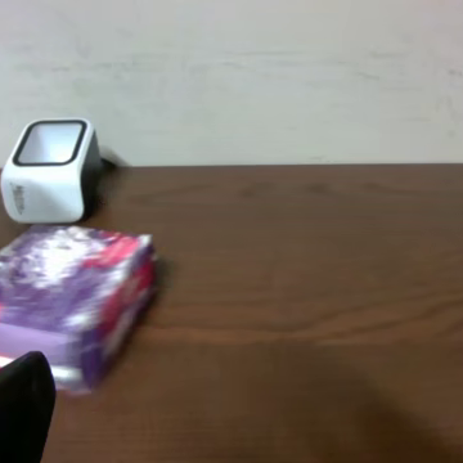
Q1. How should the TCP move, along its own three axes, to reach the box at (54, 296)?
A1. left 13.4 centimeters, then down 8.5 centimeters, then forward 16.2 centimeters

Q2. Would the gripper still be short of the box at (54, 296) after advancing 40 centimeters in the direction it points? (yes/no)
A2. no

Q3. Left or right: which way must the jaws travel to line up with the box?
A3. left

